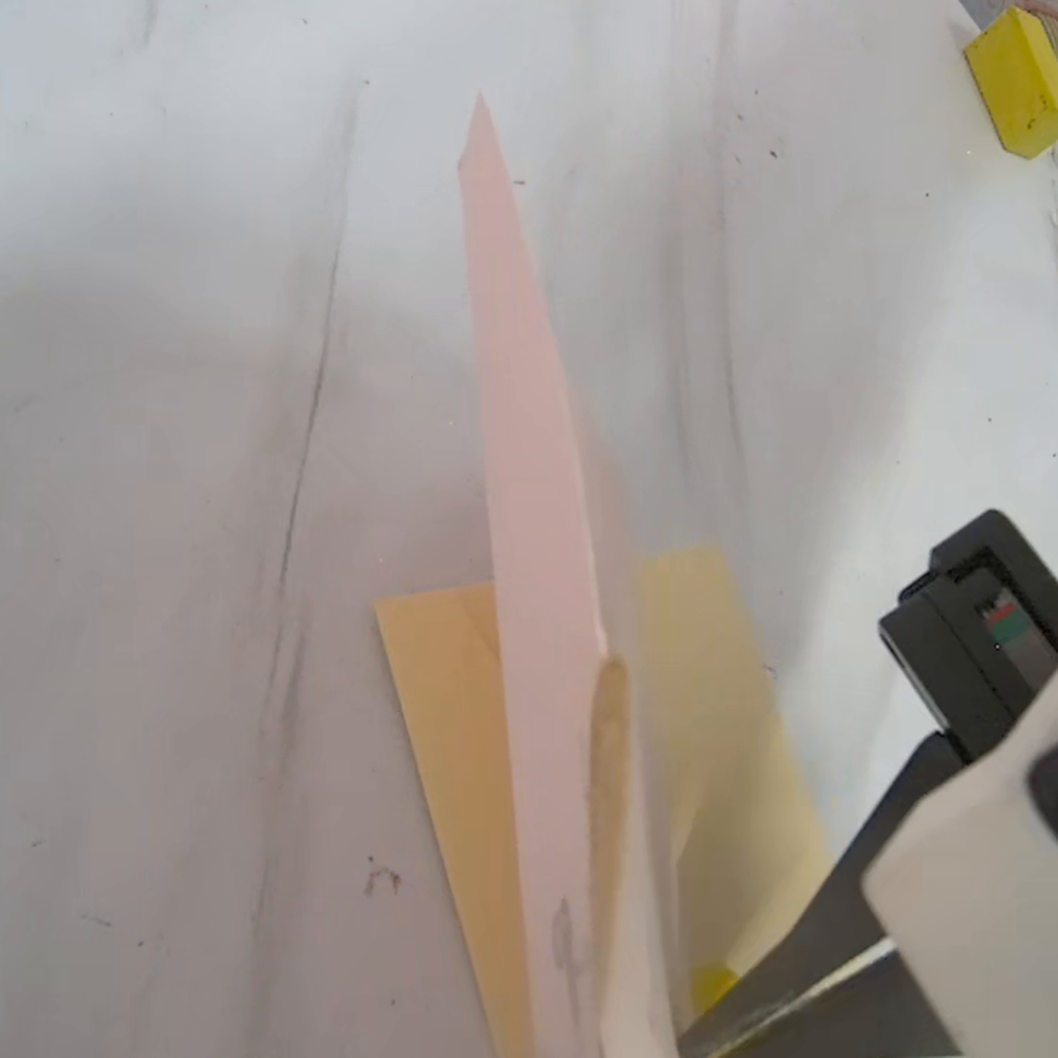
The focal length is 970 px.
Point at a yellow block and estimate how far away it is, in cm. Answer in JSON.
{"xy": [1019, 71], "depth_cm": 49.2}
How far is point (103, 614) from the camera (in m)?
0.173
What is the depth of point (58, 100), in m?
0.201
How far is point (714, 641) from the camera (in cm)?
25.9
